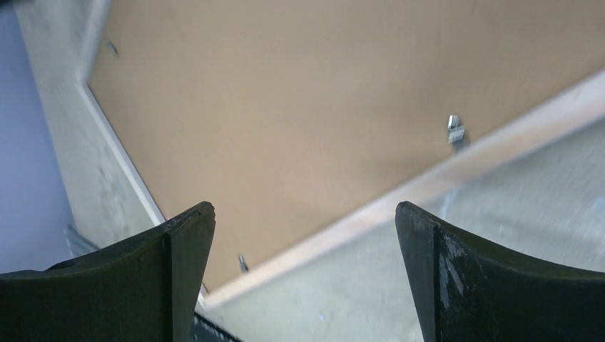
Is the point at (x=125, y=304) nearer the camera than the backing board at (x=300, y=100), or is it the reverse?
point at (x=125, y=304)
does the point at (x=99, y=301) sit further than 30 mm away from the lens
yes
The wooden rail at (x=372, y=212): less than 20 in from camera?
yes
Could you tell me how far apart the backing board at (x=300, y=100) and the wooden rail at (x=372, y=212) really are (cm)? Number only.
9.6
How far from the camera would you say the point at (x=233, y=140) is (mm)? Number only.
279
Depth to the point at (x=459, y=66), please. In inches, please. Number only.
6.4
